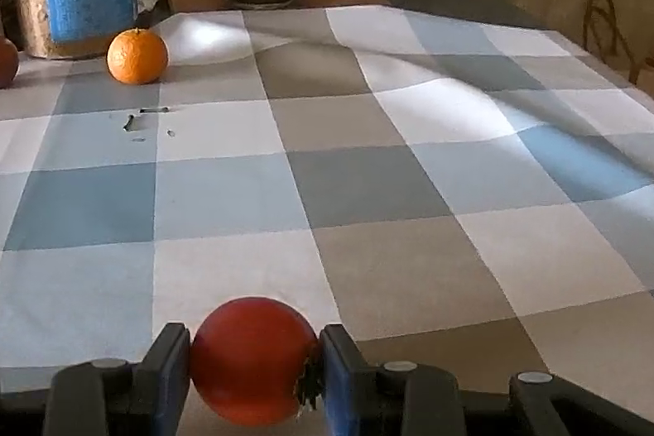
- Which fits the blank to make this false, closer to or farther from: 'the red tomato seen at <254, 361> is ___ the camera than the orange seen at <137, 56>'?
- Farther from
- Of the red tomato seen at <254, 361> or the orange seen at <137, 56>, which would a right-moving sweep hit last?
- The red tomato
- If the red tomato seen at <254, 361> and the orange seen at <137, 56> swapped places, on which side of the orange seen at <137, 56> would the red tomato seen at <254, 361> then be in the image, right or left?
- Left
